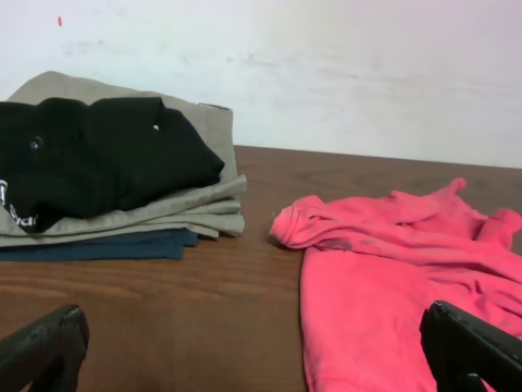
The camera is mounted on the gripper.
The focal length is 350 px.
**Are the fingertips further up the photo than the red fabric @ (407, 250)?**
No.

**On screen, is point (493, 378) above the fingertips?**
No.

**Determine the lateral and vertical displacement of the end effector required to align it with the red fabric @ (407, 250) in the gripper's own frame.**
Go 17.2 cm to the right and 15.9 cm down.

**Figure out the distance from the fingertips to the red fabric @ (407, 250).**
That's about 35.1 cm.

